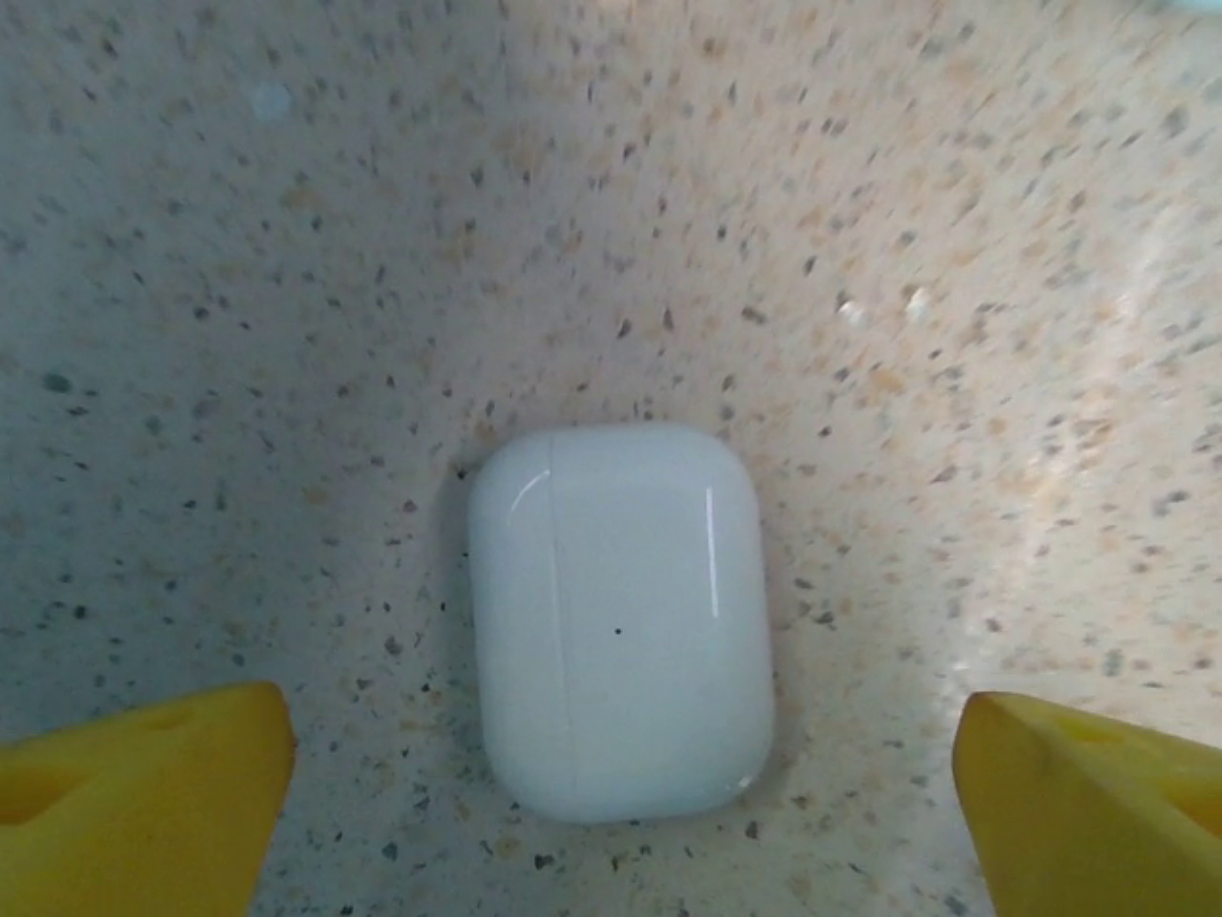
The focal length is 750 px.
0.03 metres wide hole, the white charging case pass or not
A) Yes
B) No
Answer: B
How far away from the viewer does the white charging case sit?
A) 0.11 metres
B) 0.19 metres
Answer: A
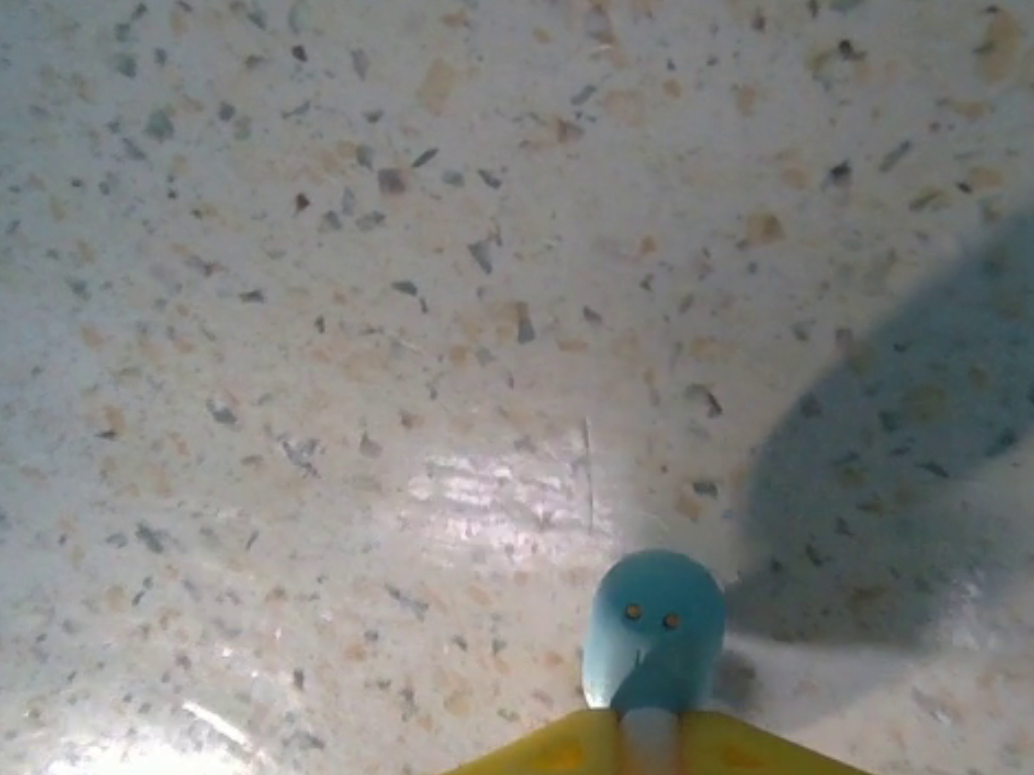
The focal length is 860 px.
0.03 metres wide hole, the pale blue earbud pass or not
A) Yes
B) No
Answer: A
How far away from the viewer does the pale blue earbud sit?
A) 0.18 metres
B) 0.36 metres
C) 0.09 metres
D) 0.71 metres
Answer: C
